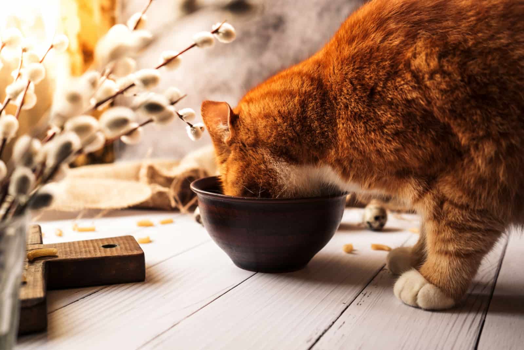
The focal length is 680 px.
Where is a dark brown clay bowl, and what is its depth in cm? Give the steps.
Pixel: (267, 226)
Edges: (201, 216), (332, 236)
Size in pixels = √((332 − 201)² + (236 − 216)²) = 133 px
True size ≈ 12.0 cm
Distance from the camera = focal length × true size ÷ size in pixels = 680 × 12.0 ÷ 133 = 61.4 cm
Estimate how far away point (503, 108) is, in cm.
54.1
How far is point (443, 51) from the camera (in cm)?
55.7
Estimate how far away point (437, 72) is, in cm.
55.5
